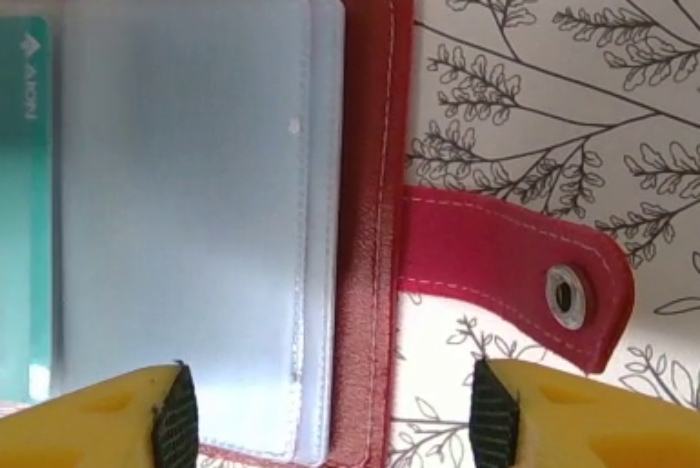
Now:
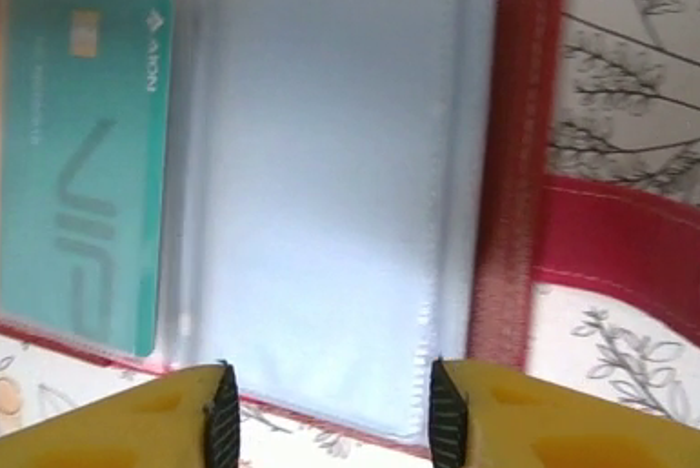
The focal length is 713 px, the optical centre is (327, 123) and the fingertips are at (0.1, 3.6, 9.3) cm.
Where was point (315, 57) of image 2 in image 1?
[182, 78]
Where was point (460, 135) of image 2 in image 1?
[318, 151]
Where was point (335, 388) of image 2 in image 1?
[215, 414]
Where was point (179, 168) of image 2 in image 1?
[56, 202]
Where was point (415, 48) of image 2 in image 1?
[276, 65]
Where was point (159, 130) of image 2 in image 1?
[42, 160]
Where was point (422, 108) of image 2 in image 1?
[285, 126]
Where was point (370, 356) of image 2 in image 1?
[243, 377]
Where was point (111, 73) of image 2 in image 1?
out of view
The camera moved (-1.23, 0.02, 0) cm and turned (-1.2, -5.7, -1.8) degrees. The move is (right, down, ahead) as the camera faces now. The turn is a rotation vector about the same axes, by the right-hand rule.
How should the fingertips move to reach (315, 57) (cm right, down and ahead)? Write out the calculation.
Match in image 1: (182, 78)
Lens distortion: small
Without the rotation = (182, 78) rotated by (1.2, 5.7, 1.8) degrees = (256, 60)
Parallax in x = 256 − 315 = -59 px
Pixels from centre = 256 − 327 = -71 px
Depth = (focal length × move right − pixels from centre × move ahead) / parallax = (713 × (-1.23) − (-71) × 0) / (-59) = (-876.99 − 0) / (-59) = -876.99 / (-59) = 14.9 cm
Right of the camera = (x − centre x) × depth / focal length = (315 − 327) × 14.9 / 713 = -0.3 cm
Down from the camera = (y − centre y) × depth / focal length = (57 − 123) × 14.9 / 713 = -1.4 cm
Offset = (right, down, depth) − fingertips = (-0.3, -1.4, 14.9) − (0.1, 3.6, 9.3) = (-0.4, -5.0, 5.6) cm
Between the fingers? no
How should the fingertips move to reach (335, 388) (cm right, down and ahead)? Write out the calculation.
Match in image 1: (215, 414)
Lens distortion: small
Without the rotation = (215, 414) rotated by (1.2, 5.7, 1.8) degrees = (279, 391)
Parallax in x = 279 − 335 = -56 px
Pixels from centre = 279 − 327 = -48 px
Depth = (focal length × move right − pixels from centre × move ahead) / parallax = (713 × (-1.23) − (-48) × 0) / (-56) = (-876.99 − 0) / (-56) = -876.99 / (-56) = 15.7 cm
Right of the camera = (x − centre x) × depth / focal length = (335 − 327) × 15.7 / 713 = 0.2 cm
Down from the camera = (y − centre y) × depth / focal length = (388 − 123) × 15.7 / 713 = 5.8 cm
Offset = (right, down, depth) − fingertips = (0.2, 5.8, 15.7) − (0.1, 3.6, 9.3) = (0.1, 2.2, 6.4) cm
Between the fingers? no
